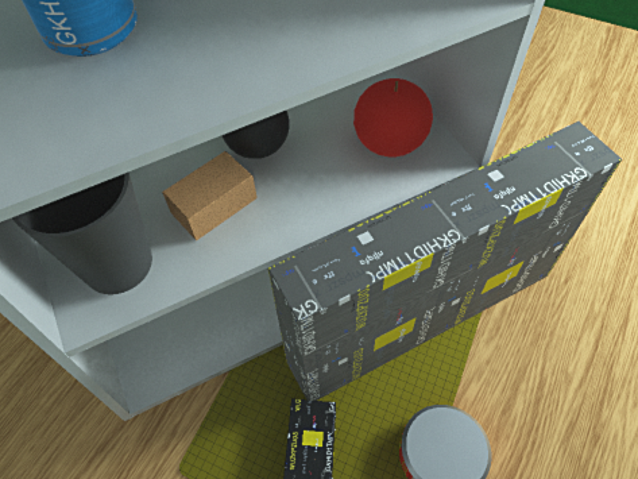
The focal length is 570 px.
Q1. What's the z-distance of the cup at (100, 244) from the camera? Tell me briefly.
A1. Around 40.5 centimetres.

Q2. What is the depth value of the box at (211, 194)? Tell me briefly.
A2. 49.1 centimetres, roughly.

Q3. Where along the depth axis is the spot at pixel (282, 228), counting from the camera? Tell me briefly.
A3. The depth is 51.2 centimetres.

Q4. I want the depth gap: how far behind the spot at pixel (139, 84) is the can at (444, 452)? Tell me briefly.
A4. The can at (444, 452) is 18.7 centimetres farther back.

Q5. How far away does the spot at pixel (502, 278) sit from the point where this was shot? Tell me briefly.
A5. The camera is 60.6 centimetres from the spot at pixel (502, 278).

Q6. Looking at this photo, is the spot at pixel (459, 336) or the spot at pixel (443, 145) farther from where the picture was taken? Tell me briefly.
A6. The spot at pixel (459, 336), I'd say.

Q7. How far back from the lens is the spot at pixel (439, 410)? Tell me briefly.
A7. Maybe 57.2 centimetres.

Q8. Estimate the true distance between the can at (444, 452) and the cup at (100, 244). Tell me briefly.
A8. About 37.2 centimetres apart.

